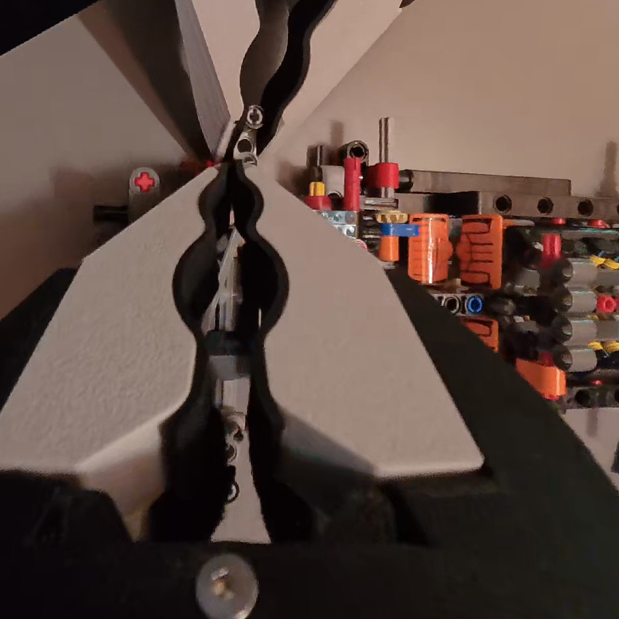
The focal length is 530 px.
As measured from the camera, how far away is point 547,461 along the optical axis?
74mm

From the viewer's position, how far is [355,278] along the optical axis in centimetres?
9.5

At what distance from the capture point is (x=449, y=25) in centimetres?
19.5

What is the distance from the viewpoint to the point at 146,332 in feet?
0.264

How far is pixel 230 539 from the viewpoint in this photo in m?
0.205

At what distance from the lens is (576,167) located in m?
0.225

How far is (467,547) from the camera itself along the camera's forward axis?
0.212 ft

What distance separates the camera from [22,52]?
0.484ft

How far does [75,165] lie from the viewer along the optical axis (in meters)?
0.161
